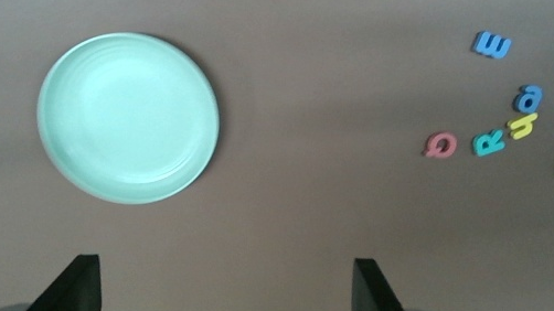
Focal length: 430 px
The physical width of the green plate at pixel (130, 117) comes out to 0.201 m.
